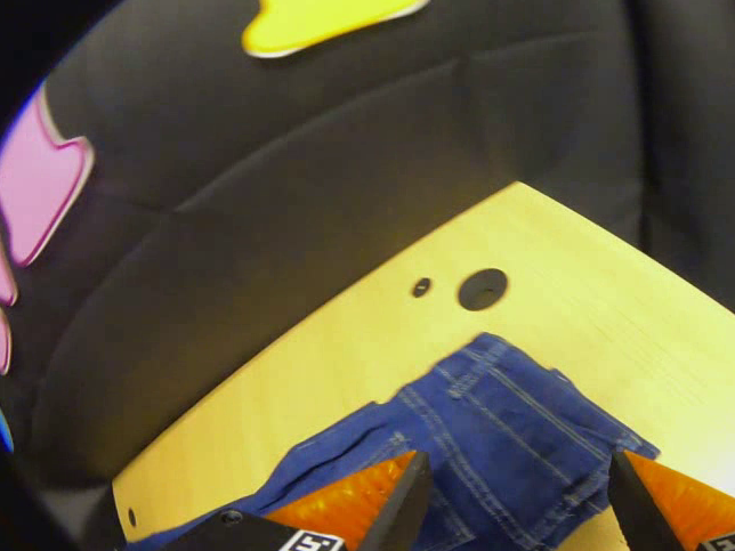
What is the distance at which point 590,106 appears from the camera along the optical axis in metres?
0.365

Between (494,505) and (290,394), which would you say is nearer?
(494,505)

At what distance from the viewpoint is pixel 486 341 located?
0.952ft

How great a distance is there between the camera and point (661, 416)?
0.165 m

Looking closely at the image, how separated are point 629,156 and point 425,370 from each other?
0.467 metres

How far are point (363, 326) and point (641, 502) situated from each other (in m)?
0.353

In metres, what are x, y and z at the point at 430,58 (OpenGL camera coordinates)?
(0.036, 0.238, -0.297)

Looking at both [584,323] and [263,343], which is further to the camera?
[263,343]

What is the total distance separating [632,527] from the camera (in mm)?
70

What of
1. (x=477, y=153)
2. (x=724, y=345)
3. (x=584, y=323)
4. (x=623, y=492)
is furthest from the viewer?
(x=477, y=153)

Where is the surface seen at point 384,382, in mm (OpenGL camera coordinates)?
(11, -114, -335)

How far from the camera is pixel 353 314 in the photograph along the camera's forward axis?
43.8 cm

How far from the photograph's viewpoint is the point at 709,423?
0.455 feet

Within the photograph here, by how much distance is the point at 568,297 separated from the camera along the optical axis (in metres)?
0.286

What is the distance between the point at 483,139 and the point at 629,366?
12.42 inches

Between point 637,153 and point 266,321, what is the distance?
0.602 meters

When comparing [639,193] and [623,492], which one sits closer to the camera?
[623,492]

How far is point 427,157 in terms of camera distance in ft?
1.252

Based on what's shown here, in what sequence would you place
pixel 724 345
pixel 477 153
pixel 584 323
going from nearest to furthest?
1. pixel 724 345
2. pixel 584 323
3. pixel 477 153

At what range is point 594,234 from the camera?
32.0 cm

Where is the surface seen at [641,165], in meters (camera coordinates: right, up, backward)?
(0.410, 0.215, -0.435)

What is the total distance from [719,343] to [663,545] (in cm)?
21.8

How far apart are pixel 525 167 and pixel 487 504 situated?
428 millimetres
